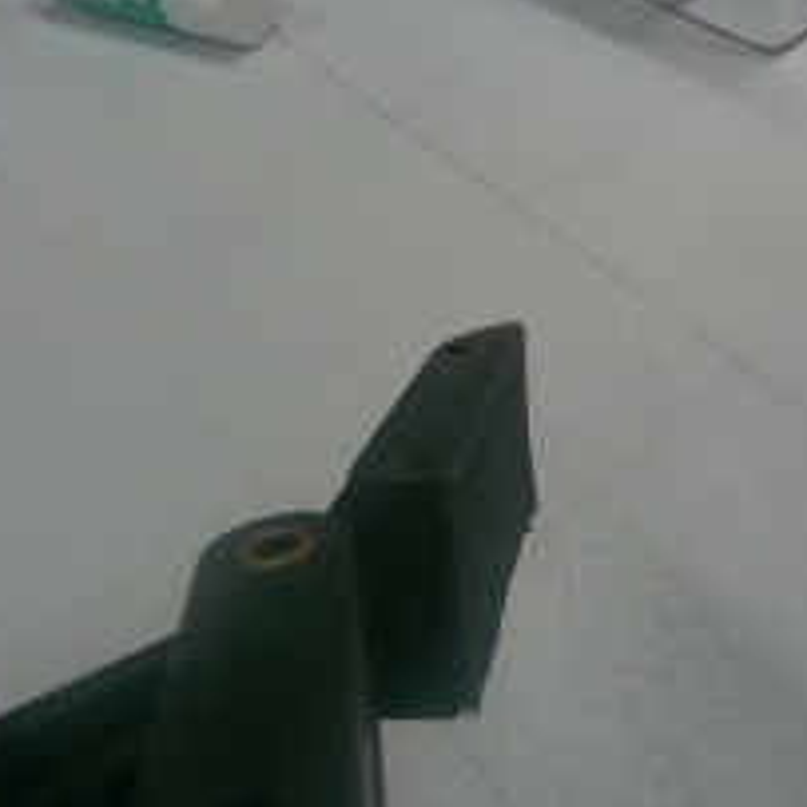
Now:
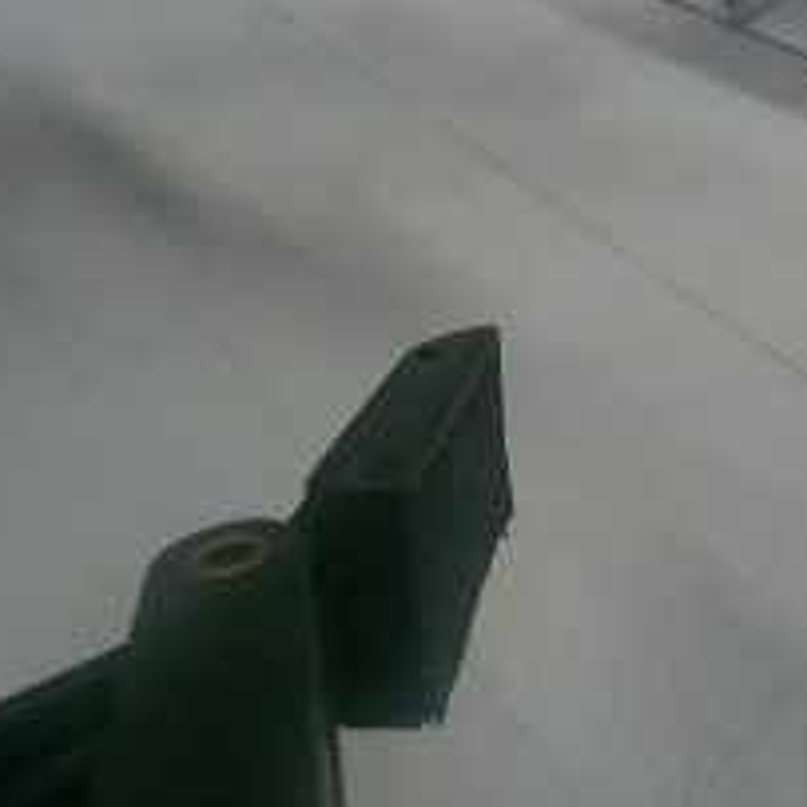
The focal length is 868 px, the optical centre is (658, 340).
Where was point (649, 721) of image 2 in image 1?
hidden
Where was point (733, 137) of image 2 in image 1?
[568, 64]
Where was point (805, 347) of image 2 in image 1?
[609, 246]
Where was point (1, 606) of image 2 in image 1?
out of view
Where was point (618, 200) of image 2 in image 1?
[455, 118]
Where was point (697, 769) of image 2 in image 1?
hidden
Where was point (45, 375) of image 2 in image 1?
out of view
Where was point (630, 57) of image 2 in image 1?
out of view
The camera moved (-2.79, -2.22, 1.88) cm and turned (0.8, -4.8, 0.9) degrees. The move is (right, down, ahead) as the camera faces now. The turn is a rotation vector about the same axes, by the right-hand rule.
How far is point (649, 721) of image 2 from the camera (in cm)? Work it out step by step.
Same point in image 1: hidden, so can't triangulate
Estimated depth ≈ 15.4 cm
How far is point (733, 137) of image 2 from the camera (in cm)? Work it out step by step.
Same point in image 1: (568, 64)
Lens distortion: small
Corrected for the turn = (568, 64) rotated by (-0.8, 4.8, -0.9) degrees = (637, 80)
Disparity in x = 637 - 733 = -96 px
Pixels from centre = 637 - 658 = -21 px
Depth = (focal length * move right - pixels from centre * move ahead) / disparity = (868 * (-2.79) - (-21) * 1.88) / (-96) = (-2421.72 - (-39.48)) / (-96) = -2382.24 / (-96) = 24.8 cm
